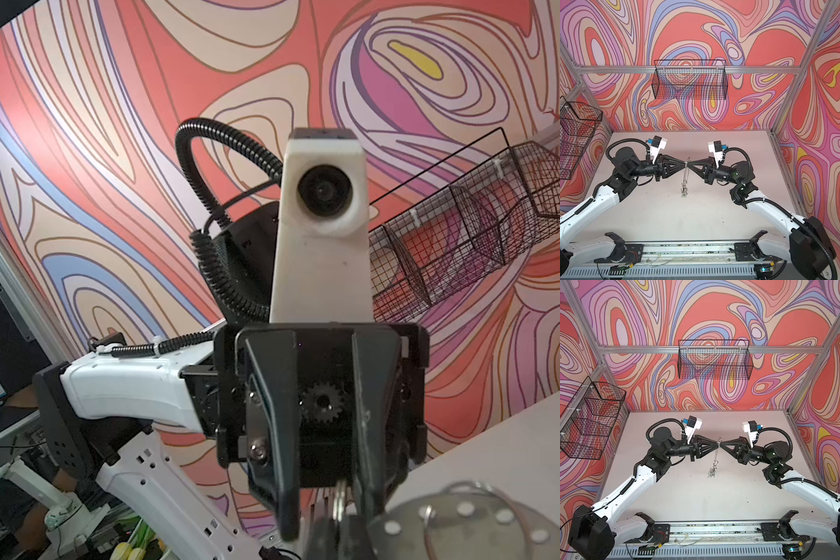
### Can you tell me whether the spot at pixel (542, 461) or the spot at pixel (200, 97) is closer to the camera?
The spot at pixel (542, 461)

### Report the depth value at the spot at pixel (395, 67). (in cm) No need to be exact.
67 centimeters

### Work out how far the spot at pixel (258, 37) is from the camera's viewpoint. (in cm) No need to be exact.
70 centimeters

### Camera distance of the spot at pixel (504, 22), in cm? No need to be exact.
64 centimeters

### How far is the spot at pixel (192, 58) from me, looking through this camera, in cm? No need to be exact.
72 centimeters

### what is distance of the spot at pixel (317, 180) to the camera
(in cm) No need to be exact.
17 centimeters

